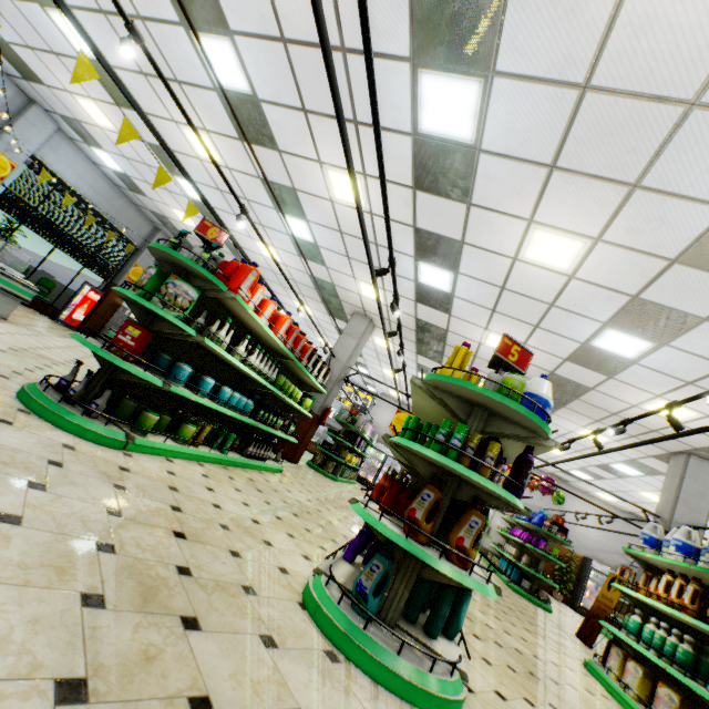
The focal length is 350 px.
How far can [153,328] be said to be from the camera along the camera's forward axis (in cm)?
377

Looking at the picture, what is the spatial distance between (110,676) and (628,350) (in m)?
7.80

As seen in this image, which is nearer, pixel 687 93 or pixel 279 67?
pixel 687 93

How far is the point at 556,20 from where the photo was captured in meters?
3.03

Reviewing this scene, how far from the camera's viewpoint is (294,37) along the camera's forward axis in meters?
4.34

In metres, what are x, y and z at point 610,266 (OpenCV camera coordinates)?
(3.59, -1.23, 4.96)

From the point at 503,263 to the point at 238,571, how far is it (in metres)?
5.74

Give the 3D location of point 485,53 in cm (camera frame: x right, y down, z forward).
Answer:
(130, -297, 350)

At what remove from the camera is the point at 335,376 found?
10.8 metres

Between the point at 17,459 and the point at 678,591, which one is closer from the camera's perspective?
the point at 17,459

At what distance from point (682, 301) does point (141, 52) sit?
30.3 feet

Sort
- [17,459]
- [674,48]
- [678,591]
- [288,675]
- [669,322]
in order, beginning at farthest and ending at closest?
[669,322] > [678,591] > [674,48] > [17,459] > [288,675]

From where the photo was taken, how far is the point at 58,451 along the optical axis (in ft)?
8.70

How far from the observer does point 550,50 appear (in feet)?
10.6

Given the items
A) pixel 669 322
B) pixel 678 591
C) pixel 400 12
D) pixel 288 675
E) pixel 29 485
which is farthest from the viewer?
pixel 669 322

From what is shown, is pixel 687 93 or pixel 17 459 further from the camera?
pixel 687 93

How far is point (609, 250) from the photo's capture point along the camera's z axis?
187 inches

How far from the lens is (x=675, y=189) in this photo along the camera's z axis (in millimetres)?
3715

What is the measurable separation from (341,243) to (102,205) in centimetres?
985

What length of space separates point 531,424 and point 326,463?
34.1 ft

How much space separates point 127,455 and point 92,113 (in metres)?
9.62

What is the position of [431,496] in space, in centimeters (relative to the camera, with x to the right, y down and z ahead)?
(56, 103, 256)

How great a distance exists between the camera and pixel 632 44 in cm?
293
